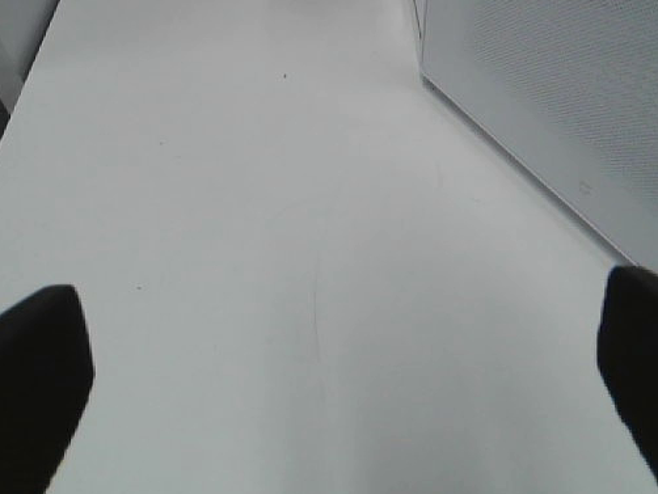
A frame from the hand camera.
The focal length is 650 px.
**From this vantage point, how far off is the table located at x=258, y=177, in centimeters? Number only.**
48.2

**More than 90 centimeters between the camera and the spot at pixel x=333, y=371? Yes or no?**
no

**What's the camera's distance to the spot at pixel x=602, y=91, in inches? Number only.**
14.1

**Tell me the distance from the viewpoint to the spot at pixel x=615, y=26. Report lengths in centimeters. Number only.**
32.8

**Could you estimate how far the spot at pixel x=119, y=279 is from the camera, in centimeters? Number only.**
43.5

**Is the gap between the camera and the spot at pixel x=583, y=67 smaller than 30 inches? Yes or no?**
yes

